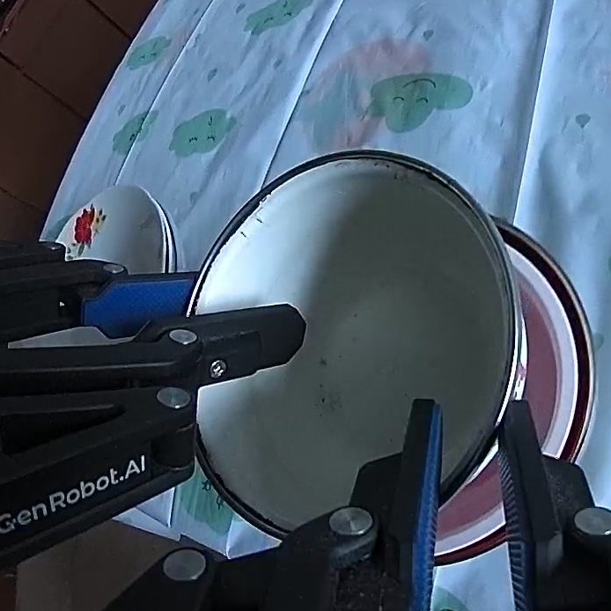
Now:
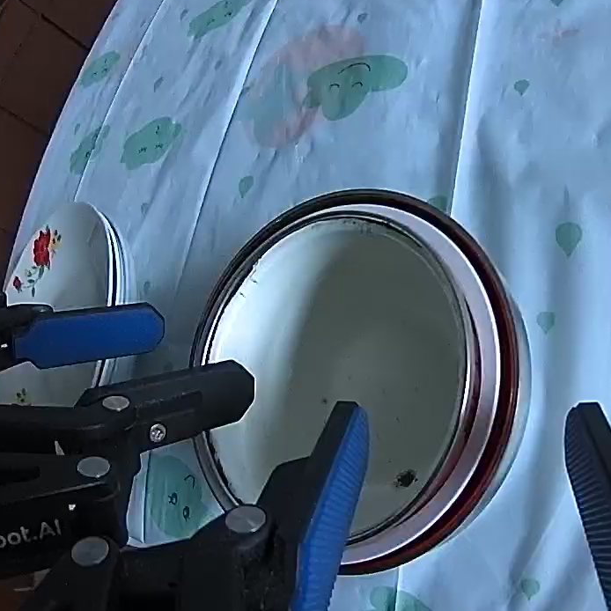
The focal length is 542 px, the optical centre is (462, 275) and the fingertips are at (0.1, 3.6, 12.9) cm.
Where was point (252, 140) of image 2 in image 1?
[311, 142]
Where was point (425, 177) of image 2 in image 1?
[487, 197]
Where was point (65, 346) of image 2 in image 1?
[129, 312]
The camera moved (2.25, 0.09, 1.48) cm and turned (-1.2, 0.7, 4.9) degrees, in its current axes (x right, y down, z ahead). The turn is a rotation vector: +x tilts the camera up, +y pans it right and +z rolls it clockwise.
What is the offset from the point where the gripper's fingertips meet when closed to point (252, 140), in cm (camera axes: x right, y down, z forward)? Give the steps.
In image 1: (311, 142)
Lens distortion: too large to triangulate
Depth: about 30.2 cm
Right of the camera: about -12.7 cm
Down from the camera: about -8.2 cm
From the fingertips = (right, down, depth) - fingertips = (-12.7, -8.2, 30.2) - (0.1, 3.6, 12.9) = (-12.8, -11.8, 17.3) cm
Is that point where the fingertips would close? no
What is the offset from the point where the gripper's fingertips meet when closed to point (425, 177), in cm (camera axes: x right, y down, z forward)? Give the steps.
In image 1: (487, 197)
Lens distortion: small
Corrected for the turn = (487, 197) rotated by (1.2, -0.7, -4.9) degrees = (473, 184)
Shift in x = 473 - 425 = 48 px
Pixels from centre = 473 - 462 = 11 px
Depth = (focal length * move right - pixels from centre * move ahead) / shift = (542 * 2.25 - 11 * 1.48) / 48 = (1219.5 - 16.28) / 48 = 1203.22 / 48 = 25.1 cm
Right of the camera = (x - centre x) * depth / focal length = (425 - 462) * 25.1 / 542 = -1.7 cm
Down from the camera = (y - centre y) * depth / focal length = (177 - 275) * 25.1 / 542 = -4.5 cm
From the fingertips = (right, down, depth) - fingertips = (-1.7, -4.5, 25.1) - (0.1, 3.6, 12.9) = (-1.8, -8.1, 12.2) cm
Is that point where the fingertips would close? no
